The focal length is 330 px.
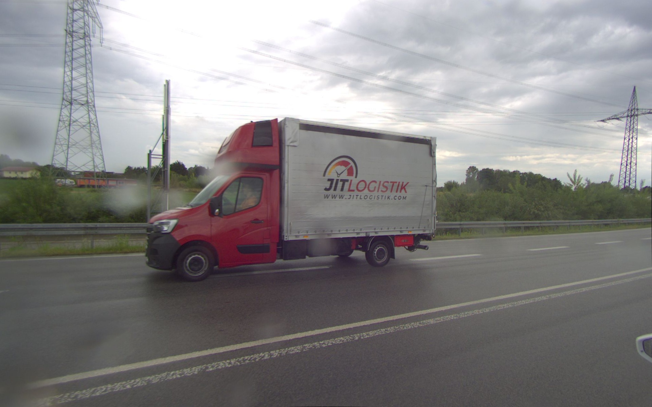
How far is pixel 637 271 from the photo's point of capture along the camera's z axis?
27.0 feet

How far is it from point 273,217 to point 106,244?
5981mm

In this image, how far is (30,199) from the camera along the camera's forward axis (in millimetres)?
22555

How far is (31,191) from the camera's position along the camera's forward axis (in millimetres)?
22789

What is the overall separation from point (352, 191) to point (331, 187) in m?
0.49

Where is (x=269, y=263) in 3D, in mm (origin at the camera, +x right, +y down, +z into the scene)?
(-1237, 1163, 7007)

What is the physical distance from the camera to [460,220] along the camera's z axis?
947 centimetres

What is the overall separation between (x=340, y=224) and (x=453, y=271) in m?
2.77

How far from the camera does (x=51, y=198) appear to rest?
78.8 feet

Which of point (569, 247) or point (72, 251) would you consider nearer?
point (72, 251)

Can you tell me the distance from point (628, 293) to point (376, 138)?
18.6ft

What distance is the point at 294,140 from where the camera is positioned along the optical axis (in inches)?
305

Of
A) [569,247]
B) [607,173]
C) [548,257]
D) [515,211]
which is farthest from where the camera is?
[607,173]

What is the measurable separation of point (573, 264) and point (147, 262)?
424 inches

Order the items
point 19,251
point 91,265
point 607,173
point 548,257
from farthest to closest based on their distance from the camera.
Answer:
1. point 607,173
2. point 548,257
3. point 19,251
4. point 91,265

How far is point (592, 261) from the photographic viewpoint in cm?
958

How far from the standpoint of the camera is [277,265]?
23.4ft

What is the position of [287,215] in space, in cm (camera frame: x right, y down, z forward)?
(-88, 21, 717)

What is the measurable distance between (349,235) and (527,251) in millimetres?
7446

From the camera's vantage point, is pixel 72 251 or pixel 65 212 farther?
pixel 65 212

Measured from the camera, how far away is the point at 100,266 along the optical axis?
7.24 m

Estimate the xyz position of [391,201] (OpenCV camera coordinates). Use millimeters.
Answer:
(1576, -97, 8317)

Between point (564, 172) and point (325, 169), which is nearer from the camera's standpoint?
point (325, 169)
